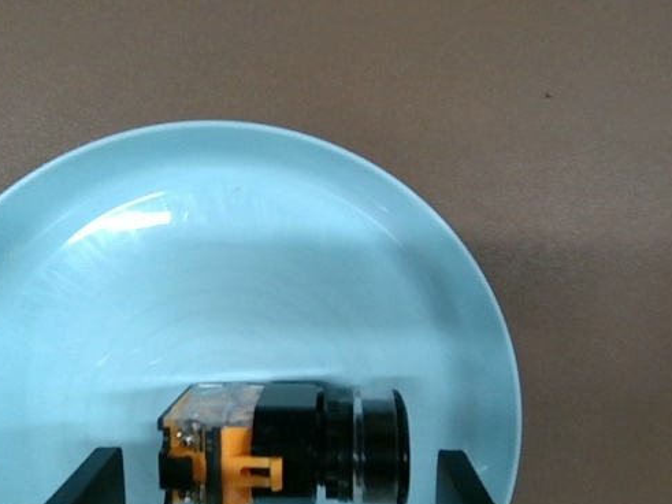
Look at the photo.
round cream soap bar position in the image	Round cream soap bar not found
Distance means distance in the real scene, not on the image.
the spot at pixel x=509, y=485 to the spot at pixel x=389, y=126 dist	122 mm
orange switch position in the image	x=283, y=449
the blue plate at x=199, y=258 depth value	163 mm
